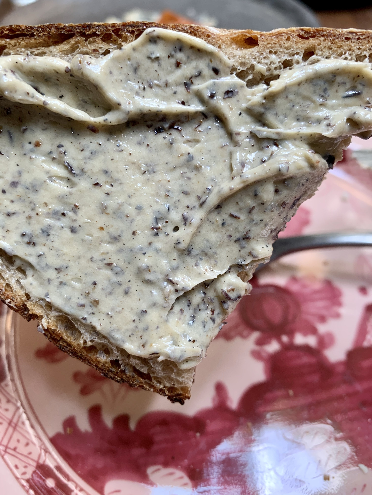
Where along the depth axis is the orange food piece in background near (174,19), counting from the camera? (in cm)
roughly 33.5 cm
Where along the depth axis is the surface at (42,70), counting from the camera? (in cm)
roughly 17.4 cm
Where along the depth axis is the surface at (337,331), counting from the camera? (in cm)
roughly 24.1 cm
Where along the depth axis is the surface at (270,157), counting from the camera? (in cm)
roughly 17.8 cm
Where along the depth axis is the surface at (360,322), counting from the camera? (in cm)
roughly 24.4 cm
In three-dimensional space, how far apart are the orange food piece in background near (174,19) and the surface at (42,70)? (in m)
roughly 0.194 m
